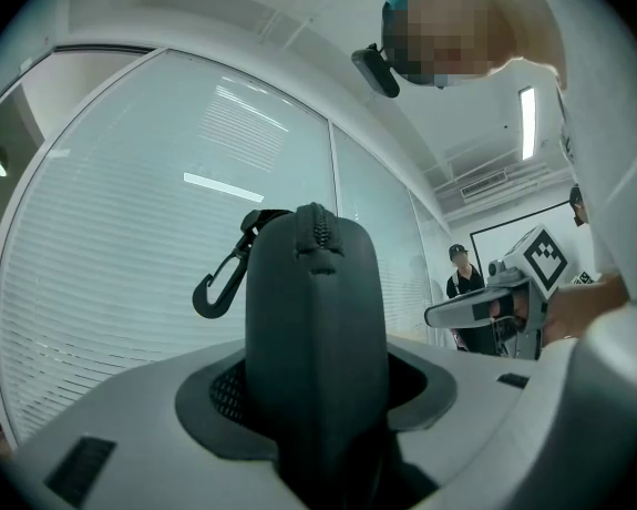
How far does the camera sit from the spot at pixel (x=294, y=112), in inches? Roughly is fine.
approx. 29 in
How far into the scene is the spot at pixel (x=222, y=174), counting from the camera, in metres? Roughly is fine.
approx. 0.44 m
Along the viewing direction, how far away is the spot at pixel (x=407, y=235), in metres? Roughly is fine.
approx. 1.19 m
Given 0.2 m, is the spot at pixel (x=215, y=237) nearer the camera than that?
no
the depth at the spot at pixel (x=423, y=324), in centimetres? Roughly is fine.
approx. 107 cm
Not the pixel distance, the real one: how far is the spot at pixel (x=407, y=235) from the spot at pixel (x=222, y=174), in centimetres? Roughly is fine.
approx. 123 cm
